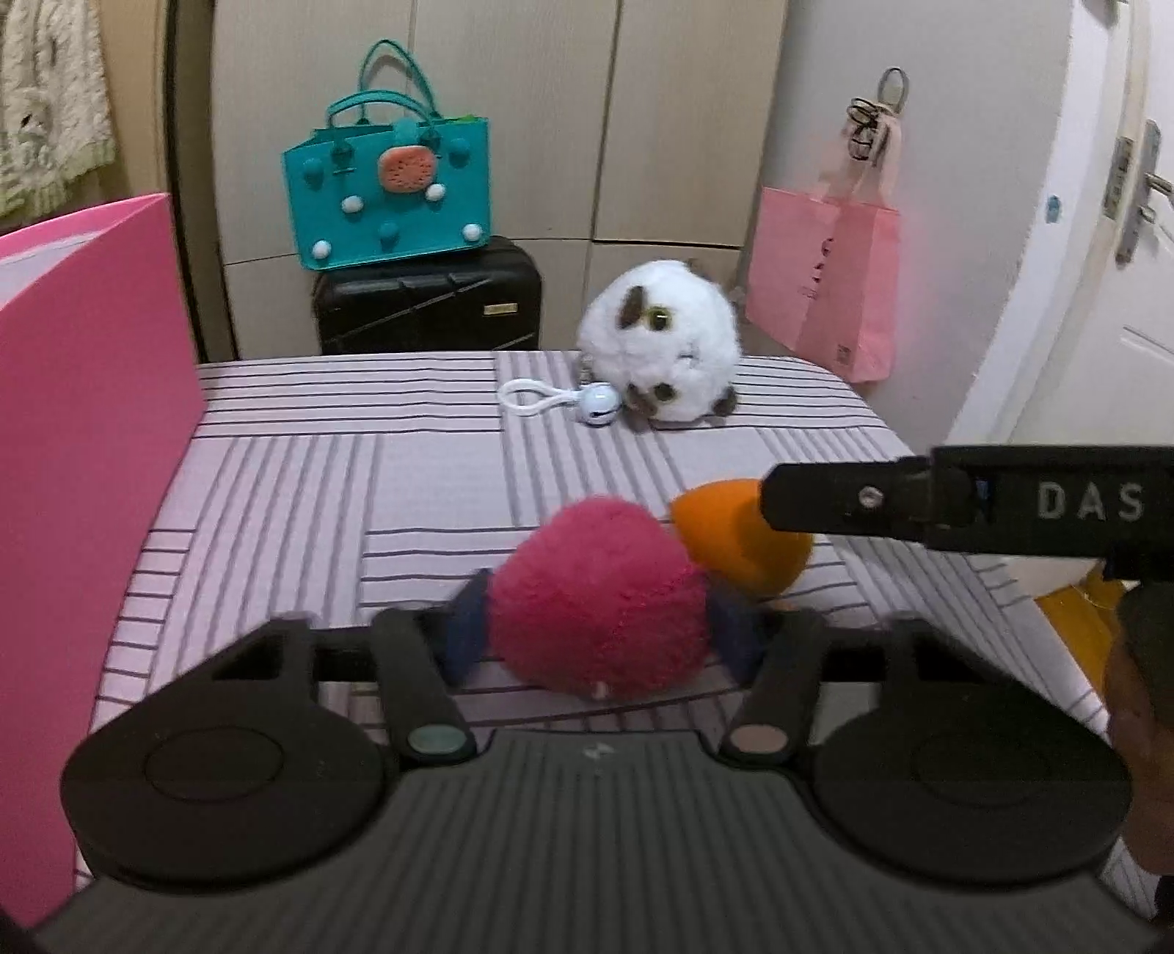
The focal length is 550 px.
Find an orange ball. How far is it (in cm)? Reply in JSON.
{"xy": [723, 531], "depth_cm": 17.1}
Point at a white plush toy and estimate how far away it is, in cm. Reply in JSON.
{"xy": [658, 332], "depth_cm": 22.1}
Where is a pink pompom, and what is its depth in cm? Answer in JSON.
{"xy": [596, 607], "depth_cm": 13.6}
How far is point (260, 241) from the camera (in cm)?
78.3
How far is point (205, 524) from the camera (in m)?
0.17
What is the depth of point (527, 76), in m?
0.77
